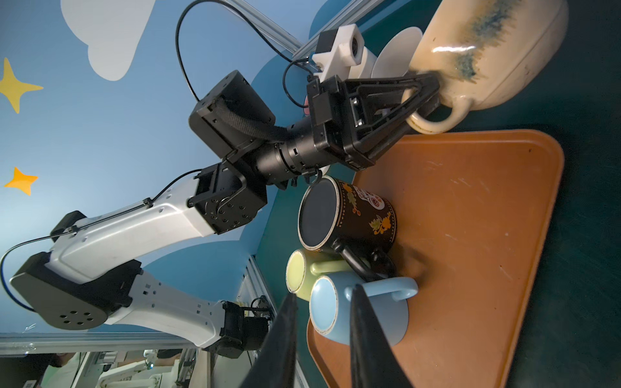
which closer to hand, the green mug located at (x=309, y=264) or the black mug located at (x=346, y=219) = black mug
